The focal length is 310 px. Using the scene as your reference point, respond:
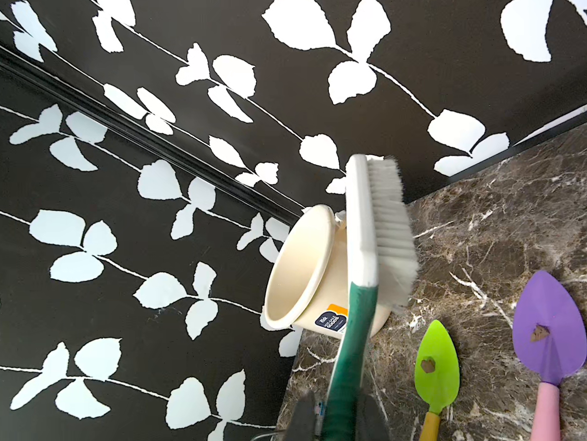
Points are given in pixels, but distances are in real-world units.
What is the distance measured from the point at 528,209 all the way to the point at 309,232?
35.2 centimetres

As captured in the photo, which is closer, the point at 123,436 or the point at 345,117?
the point at 345,117

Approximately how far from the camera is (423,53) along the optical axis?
16.10 inches

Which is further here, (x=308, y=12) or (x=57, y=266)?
(x=57, y=266)

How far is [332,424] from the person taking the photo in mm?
81

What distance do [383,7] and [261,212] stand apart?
2.021ft

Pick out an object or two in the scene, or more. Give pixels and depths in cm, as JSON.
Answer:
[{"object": "brush", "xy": [361, 242], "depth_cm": 12.3}]

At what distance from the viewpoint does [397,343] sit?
48.5 cm

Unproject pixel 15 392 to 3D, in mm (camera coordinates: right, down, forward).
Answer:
(-498, 293, 618)

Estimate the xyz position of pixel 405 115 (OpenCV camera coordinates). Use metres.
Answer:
(0.191, -0.165, 0.500)

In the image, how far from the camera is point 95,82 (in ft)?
2.387

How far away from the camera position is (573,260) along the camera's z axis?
30.1 cm

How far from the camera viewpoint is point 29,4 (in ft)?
1.992

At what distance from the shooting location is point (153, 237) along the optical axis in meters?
0.782

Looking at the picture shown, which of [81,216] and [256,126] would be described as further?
[81,216]

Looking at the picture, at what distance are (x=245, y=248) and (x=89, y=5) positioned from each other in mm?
544

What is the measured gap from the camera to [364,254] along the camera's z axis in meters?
0.119

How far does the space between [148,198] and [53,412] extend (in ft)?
1.421
